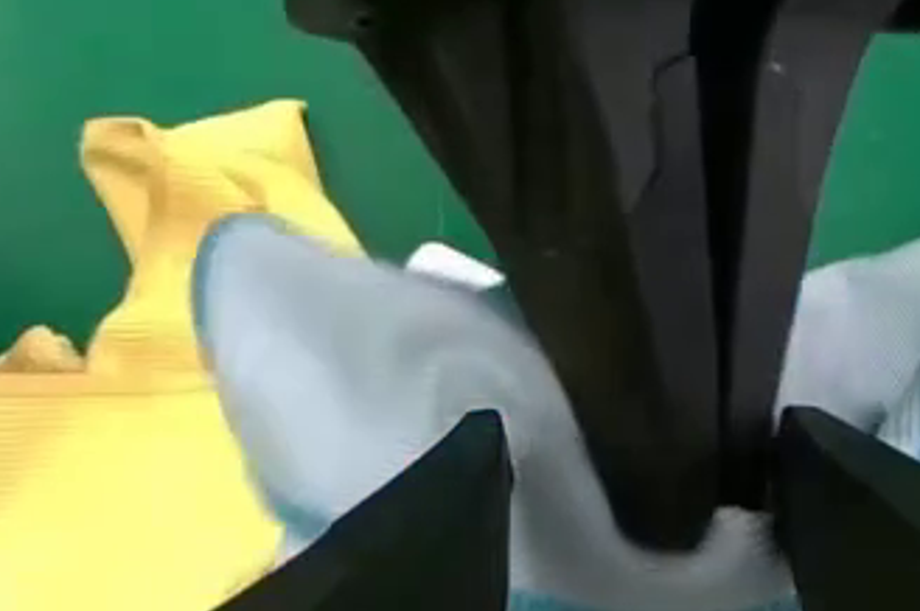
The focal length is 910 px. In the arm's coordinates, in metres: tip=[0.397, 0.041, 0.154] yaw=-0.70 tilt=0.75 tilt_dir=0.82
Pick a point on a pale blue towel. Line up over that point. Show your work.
Pale blue towel: pixel (598, 581)
Going straight down, the gripper lands at: (639, 466)
Offset right in the picture ≈ -0.004 m
Offset up in the picture ≈ -0.012 m
Picture right, in the arm's axes = (cos(yaw), sin(yaw)) = (cos(-0.70), sin(-0.70)) = (0.765, -0.644)
Picture up, in the arm's axes = (-sin(yaw), cos(yaw)) = (0.644, 0.765)
Move = offset right * picture right + offset up * picture up = -0.004 * (0.765, -0.644) + (-0.012) * (0.644, 0.765) = (-0.011, -0.007) m
New position = tip + move = (0.397, 0.041) + (-0.011, -0.007) = (0.386, 0.034) m
Length of the move = sqrt((-0.011)^2 + (-0.007)^2) = 0.013 m
Already lined up (within 0.02 m)? 0.013 < 0.02, so yes
